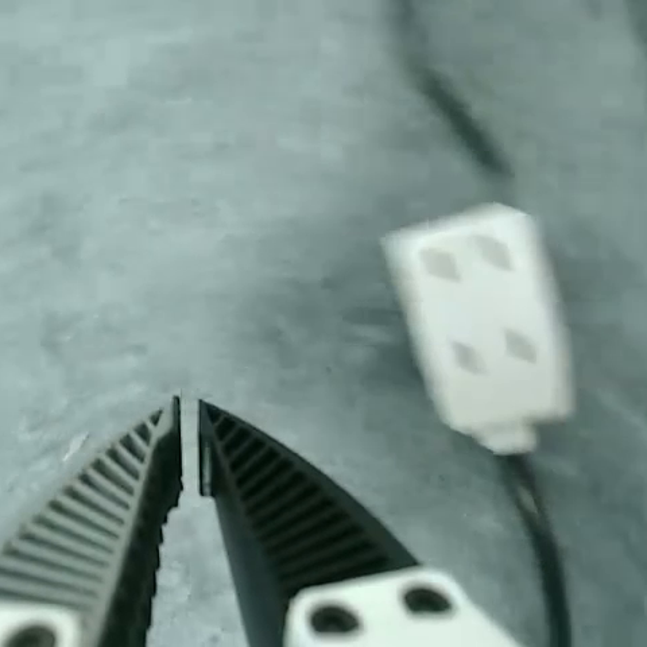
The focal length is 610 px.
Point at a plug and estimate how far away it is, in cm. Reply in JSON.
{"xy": [473, 279], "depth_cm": 14.4}
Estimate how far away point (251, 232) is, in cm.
17.6
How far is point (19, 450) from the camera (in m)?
0.185
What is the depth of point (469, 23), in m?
0.168
